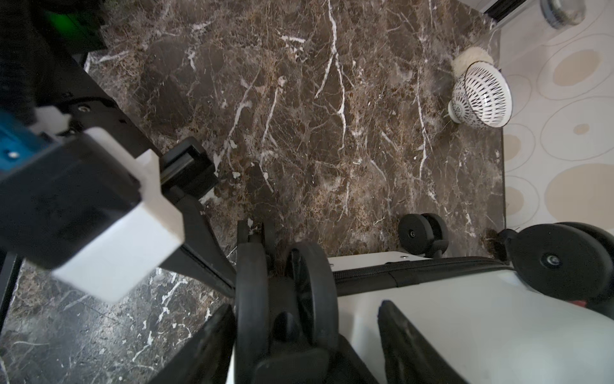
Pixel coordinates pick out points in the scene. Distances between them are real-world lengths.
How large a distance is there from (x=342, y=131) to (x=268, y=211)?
166mm

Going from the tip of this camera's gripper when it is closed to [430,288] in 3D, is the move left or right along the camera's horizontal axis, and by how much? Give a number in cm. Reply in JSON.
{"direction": "right", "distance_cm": 10.0}

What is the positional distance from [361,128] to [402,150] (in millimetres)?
85

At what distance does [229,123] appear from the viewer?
0.294 meters

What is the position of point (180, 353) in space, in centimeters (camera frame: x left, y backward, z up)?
(3.8, -6.5, -4.6)

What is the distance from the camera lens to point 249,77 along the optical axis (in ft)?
1.017

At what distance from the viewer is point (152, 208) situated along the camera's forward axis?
0.075 metres

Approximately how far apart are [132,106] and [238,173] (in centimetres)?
14.7

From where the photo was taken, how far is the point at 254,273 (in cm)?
8.6

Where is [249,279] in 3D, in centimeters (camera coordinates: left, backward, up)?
(2.2, -8.4, -3.2)

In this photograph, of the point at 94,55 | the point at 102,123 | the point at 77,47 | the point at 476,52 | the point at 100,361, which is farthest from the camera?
the point at 476,52

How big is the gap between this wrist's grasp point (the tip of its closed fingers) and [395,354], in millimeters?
36

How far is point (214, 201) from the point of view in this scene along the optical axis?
0.276 m

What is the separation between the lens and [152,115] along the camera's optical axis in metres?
0.268

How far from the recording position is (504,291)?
0.582 ft

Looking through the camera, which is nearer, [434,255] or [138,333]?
[138,333]

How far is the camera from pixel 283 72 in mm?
326

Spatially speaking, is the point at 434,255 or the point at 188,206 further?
the point at 434,255

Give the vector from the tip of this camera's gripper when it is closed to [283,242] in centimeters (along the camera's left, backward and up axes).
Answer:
(3.2, -20.0, -1.6)

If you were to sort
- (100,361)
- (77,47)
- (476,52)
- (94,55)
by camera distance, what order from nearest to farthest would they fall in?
1. (77,47)
2. (100,361)
3. (94,55)
4. (476,52)

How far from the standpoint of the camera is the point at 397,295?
165mm

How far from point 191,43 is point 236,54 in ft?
0.196

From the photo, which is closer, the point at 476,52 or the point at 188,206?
the point at 188,206

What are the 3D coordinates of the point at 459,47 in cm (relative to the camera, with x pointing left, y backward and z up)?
(-32.0, -44.9, 27.9)

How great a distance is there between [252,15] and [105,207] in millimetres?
359

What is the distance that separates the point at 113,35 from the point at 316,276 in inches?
14.52

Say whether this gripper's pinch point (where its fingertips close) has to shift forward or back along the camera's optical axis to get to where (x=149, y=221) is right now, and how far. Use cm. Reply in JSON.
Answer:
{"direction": "back", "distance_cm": 2.3}
